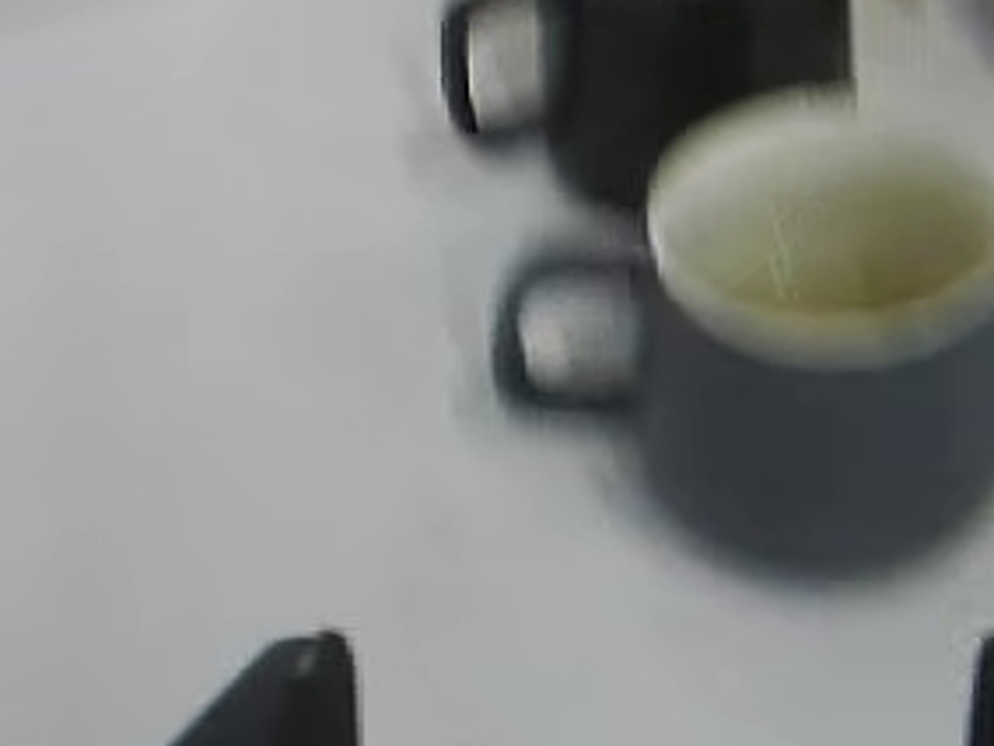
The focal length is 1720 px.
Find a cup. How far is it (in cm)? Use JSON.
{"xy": [827, 394], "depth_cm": 33.2}
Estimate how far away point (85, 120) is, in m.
0.533
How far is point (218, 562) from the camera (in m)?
0.402
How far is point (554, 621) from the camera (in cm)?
38.3
